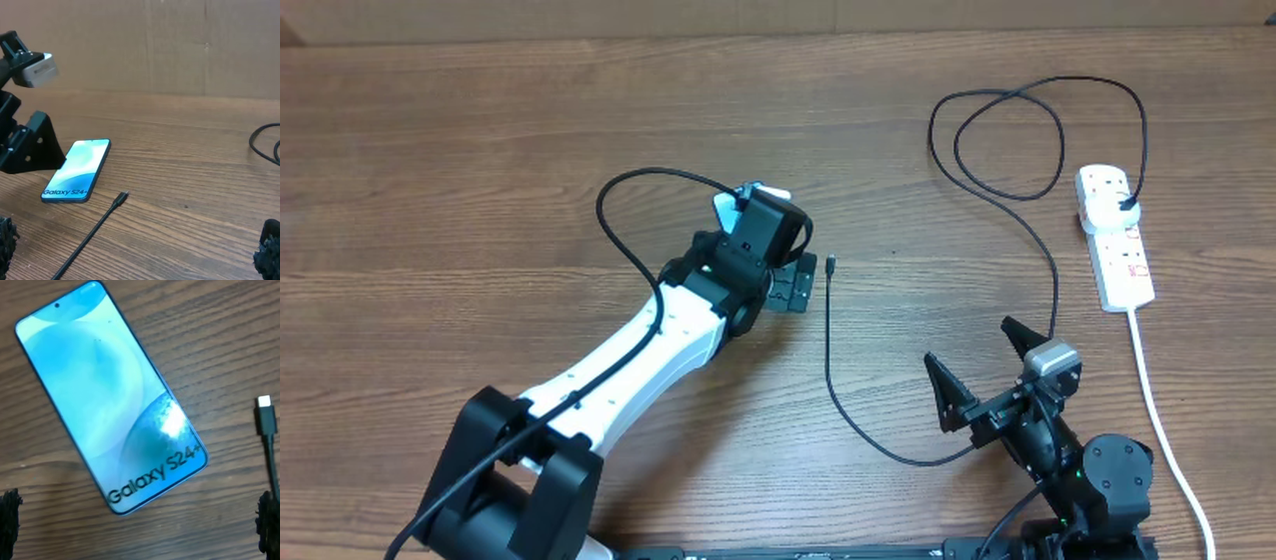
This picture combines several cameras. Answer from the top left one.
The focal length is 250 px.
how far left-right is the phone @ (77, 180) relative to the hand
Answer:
left: 0.097 m
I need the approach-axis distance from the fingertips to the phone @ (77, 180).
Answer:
0.255 m
